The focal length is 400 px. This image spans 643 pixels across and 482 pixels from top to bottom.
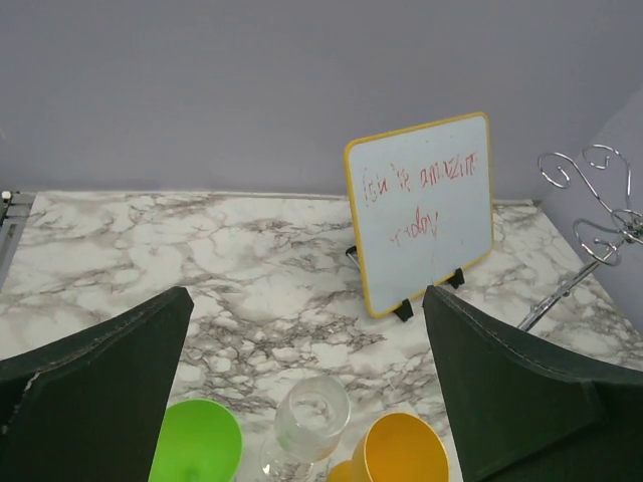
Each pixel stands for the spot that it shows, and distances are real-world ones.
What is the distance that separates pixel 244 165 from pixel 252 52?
0.701ft

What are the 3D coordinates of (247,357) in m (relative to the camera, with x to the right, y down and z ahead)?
(-0.110, 0.160, 0.560)

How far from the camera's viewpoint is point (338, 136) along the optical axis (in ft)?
2.425

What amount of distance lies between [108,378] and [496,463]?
3.65 inches

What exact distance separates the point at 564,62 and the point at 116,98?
781 millimetres

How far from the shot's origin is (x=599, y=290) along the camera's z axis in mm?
845

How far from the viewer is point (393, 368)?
0.603 m

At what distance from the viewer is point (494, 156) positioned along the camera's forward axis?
879 millimetres

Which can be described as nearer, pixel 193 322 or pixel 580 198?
pixel 193 322

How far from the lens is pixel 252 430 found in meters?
0.497

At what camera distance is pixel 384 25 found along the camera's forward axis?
0.596 m

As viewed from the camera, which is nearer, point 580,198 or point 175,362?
point 175,362

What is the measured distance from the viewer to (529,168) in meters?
0.939

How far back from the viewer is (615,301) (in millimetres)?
851

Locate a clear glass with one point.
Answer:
[313,416]

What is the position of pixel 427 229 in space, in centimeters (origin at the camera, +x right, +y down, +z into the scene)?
(17.5, -2.8, 67.0)

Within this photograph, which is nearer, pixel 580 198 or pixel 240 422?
pixel 240 422

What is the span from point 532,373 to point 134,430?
0.326 feet
